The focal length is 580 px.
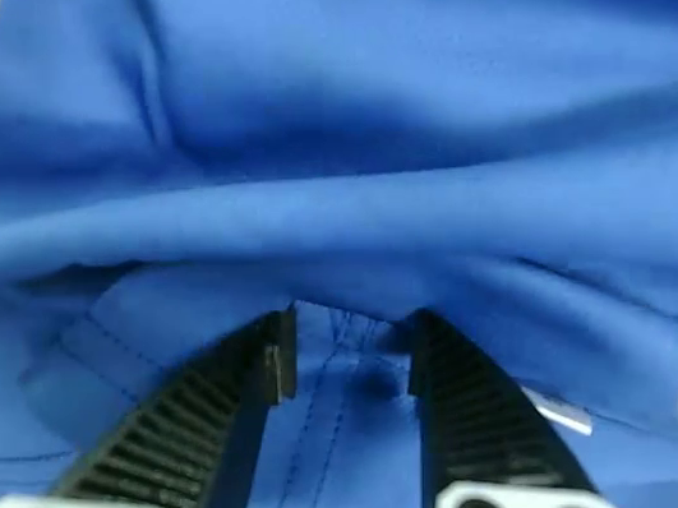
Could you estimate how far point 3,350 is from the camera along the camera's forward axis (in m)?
0.130

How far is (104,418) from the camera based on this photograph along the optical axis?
133 mm

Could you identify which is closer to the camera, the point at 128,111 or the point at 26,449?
the point at 128,111

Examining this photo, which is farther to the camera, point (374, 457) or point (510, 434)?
point (374, 457)

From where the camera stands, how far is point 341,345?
132mm

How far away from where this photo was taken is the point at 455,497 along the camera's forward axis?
3.02 inches

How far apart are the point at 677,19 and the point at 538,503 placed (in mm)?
86

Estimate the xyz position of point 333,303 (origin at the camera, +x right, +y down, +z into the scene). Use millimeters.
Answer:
(-1, 11, 129)

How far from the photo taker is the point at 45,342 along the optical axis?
130 mm

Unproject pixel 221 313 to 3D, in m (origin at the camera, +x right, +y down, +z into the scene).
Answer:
(-0.026, 0.013, 0.128)

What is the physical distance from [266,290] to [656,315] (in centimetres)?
8.4

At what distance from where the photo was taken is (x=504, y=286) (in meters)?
0.124

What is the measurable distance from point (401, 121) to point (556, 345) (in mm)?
60

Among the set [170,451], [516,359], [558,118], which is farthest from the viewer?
[516,359]

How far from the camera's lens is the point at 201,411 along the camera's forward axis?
97 mm

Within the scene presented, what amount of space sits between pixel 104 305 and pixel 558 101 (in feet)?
0.337

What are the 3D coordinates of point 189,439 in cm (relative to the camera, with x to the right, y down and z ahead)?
(-2.4, 2.9, 9.1)

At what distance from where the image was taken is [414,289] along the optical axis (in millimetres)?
127

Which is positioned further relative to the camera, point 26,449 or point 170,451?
point 26,449

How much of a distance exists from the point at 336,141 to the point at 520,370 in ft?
0.221

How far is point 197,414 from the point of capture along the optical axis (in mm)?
97

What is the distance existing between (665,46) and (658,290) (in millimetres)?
50

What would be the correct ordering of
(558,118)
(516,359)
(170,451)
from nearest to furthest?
(170,451)
(558,118)
(516,359)
